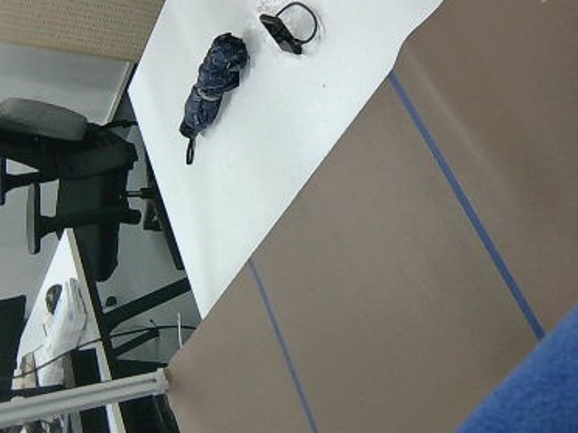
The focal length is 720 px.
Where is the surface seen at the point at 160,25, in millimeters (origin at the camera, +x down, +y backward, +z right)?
(-412, -1546, -275)

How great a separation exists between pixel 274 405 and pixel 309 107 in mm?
444

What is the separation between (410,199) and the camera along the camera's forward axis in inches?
30.86

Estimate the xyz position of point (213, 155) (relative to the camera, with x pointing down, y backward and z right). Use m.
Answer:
(-0.116, -1.375, -0.142)

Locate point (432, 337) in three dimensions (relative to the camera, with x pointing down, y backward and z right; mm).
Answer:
(130, -772, 154)

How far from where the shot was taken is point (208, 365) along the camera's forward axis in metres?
1.21

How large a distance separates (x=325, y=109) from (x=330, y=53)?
3.30 inches

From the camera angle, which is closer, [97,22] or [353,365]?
[353,365]

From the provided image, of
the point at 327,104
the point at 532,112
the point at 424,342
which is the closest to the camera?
the point at 532,112

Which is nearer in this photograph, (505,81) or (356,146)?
(505,81)

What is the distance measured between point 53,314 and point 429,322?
1696mm

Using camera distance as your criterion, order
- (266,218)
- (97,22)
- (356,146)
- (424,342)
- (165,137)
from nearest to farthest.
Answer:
(424,342), (356,146), (266,218), (165,137), (97,22)

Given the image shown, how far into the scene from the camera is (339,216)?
894 mm

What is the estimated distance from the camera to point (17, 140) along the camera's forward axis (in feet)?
8.63

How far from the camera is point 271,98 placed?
1196 millimetres

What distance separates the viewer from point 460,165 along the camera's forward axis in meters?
0.72

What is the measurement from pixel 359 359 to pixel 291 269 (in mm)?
173

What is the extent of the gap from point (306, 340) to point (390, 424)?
17.7 cm

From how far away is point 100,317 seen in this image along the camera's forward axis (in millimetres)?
2066

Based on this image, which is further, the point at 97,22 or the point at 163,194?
the point at 97,22

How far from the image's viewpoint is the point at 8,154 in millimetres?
2610

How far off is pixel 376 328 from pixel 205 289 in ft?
2.11

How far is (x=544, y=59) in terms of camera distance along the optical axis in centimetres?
62.4
